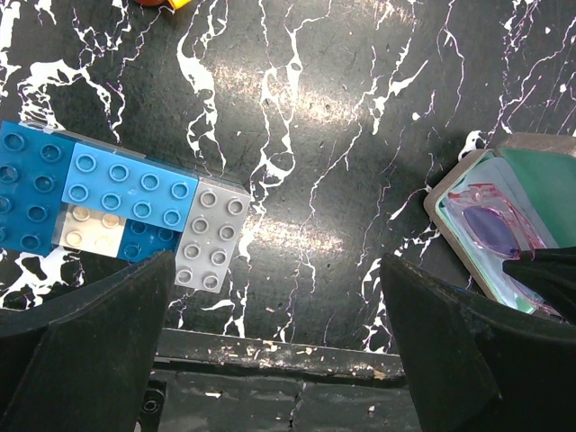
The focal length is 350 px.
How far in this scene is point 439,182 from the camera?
0.896ft

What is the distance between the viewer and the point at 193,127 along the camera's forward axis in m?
0.22

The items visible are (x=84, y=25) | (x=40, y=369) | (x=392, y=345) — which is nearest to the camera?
(x=40, y=369)

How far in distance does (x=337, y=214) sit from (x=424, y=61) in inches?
4.96

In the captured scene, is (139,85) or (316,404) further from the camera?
(316,404)

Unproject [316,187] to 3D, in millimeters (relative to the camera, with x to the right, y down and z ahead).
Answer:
(25, -23, 255)

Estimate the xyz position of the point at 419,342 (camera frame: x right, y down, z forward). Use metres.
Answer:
(0.043, 0.038, 0.109)

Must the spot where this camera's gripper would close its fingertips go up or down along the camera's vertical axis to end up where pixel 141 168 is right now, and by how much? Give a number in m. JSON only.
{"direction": "up", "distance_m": 0.045}

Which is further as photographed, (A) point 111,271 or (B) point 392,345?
(B) point 392,345

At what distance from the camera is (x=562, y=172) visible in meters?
0.22

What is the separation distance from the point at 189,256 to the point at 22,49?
0.480ft

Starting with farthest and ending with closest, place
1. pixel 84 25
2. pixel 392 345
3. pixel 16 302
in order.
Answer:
pixel 392 345, pixel 16 302, pixel 84 25

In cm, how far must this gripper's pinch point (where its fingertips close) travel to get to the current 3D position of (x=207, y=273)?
7.5

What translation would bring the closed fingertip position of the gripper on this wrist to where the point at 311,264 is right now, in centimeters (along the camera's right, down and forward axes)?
(2.5, 1.6, 12.0)

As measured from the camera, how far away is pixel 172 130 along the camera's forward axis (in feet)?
0.73

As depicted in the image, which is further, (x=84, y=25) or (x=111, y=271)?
(x=111, y=271)

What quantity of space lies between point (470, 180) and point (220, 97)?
0.19 meters

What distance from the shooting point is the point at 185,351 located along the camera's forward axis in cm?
26.8

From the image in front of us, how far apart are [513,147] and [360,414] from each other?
26.2cm

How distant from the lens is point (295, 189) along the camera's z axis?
0.825ft

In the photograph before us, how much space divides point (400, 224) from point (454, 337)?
0.20m

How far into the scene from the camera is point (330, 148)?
0.25m

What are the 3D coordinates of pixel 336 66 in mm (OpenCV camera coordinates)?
(37, -103, 236)

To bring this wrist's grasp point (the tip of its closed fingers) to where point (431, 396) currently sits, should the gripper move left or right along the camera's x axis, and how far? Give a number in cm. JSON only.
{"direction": "right", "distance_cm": 4.5}

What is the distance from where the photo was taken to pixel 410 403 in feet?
1.11

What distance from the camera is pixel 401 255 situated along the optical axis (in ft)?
0.94

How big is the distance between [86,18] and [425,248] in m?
0.28
